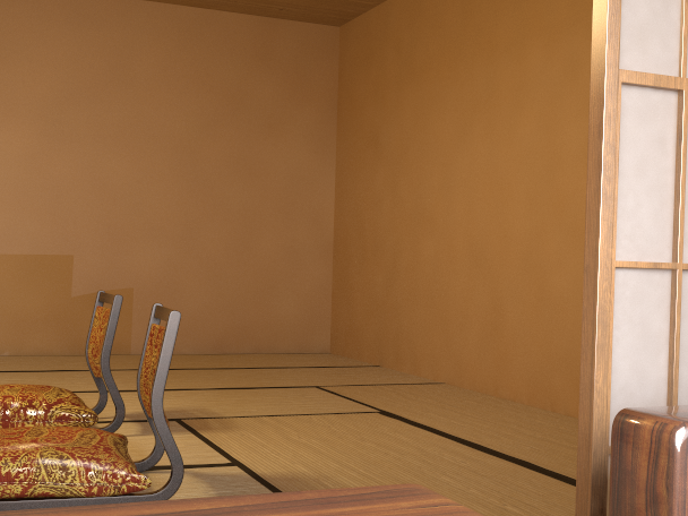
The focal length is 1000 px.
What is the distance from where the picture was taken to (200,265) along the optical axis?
7353mm

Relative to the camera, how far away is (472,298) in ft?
18.5

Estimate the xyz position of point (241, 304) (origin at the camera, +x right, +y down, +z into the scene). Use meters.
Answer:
(-0.75, 0.35, 7.47)

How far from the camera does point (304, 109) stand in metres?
7.64

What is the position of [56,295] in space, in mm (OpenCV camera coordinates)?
(-1969, 262, 6989)

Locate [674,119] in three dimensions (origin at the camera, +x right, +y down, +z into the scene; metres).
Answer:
(0.90, -0.38, 2.69)

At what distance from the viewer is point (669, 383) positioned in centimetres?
161

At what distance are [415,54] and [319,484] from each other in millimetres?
3918

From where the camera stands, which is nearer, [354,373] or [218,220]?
[354,373]

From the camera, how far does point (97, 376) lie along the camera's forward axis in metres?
4.23

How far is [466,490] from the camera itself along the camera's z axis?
121 inches

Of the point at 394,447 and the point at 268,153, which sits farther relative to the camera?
the point at 268,153

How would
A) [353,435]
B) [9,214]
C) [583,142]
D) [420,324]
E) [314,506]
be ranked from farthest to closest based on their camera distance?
[9,214]
[420,324]
[583,142]
[353,435]
[314,506]

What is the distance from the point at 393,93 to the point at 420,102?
0.45 m

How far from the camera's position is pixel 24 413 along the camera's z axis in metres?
3.73

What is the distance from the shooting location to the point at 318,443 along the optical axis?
3.84 m

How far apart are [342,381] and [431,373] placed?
590 mm

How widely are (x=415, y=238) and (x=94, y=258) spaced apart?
2.31m

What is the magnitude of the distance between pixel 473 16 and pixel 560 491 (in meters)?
3.38

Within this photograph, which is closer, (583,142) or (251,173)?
(583,142)

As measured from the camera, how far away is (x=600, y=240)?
1.54m

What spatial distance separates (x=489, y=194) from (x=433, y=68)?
1.10 metres

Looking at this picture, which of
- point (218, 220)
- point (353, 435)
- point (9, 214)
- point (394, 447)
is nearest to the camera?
point (394, 447)
